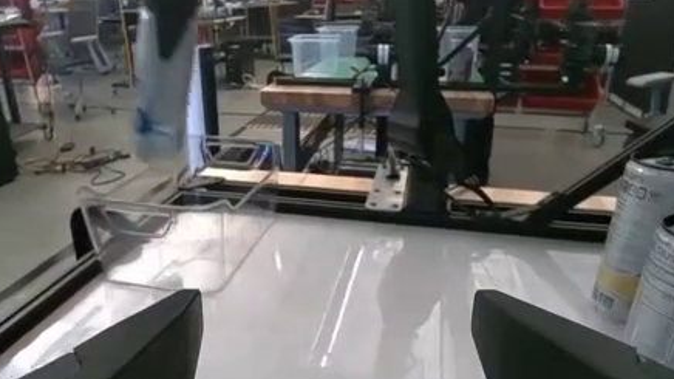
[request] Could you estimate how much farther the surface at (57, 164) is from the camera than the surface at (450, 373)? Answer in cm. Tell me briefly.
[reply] Approximately 331.9 centimeters.
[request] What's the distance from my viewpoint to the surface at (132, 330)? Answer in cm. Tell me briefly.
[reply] About 7.8 centimeters from the camera.
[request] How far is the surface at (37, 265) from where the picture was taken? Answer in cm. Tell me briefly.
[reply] About 242.1 centimeters.
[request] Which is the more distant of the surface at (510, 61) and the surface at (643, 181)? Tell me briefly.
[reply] the surface at (510, 61)
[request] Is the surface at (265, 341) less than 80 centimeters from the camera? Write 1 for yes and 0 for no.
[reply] 1
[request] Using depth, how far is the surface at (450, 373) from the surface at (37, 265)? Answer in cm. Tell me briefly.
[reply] ~258.2 centimeters
